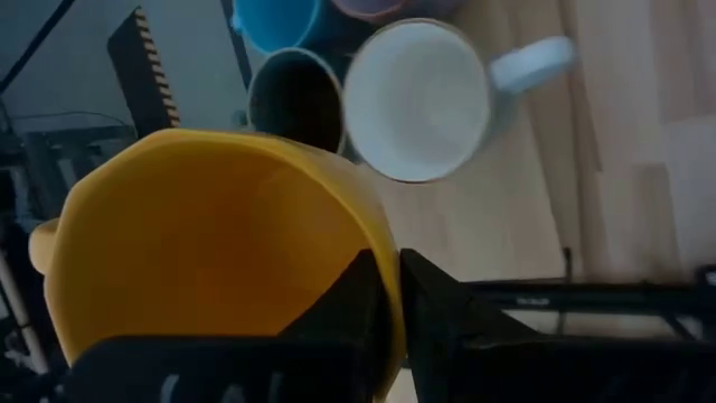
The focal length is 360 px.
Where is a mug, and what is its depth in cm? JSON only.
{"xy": [398, 122], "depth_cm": 21.7}
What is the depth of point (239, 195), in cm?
14.2
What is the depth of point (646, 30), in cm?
26.5
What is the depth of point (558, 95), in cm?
30.5
